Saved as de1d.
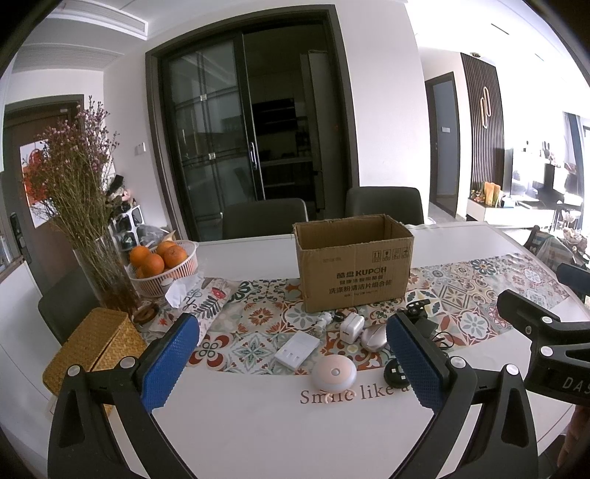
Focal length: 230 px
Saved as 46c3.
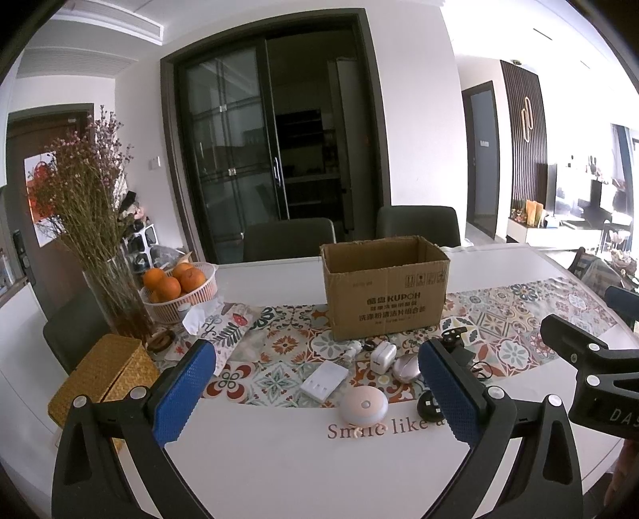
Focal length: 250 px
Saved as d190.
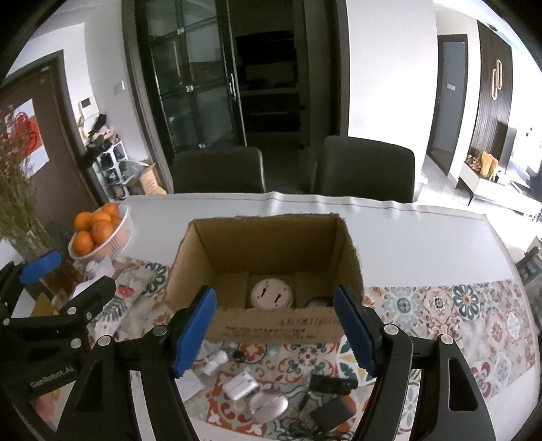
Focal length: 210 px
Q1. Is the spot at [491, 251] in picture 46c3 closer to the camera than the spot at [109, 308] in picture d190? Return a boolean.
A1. False

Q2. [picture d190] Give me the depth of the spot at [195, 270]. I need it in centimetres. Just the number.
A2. 31.6

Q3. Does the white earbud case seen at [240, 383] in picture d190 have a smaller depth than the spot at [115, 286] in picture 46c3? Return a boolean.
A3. True

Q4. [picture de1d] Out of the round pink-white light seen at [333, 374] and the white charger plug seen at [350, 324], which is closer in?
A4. round pink-white light

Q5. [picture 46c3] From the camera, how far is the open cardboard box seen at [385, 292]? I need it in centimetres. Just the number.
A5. 42.0

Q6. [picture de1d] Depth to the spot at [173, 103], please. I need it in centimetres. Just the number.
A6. 139.8

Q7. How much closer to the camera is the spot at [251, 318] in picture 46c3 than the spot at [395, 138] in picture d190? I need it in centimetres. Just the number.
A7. 58.0

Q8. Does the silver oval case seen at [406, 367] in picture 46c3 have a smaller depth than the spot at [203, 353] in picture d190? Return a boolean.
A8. False

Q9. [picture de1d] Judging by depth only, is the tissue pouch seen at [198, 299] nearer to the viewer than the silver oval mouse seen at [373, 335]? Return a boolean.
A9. False

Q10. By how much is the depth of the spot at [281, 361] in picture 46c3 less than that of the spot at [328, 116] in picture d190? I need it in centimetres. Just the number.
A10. 86.2

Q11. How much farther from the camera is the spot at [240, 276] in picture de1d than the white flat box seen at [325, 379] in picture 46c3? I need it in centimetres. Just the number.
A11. 26.3

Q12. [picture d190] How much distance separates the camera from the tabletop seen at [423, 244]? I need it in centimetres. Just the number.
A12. 42.6

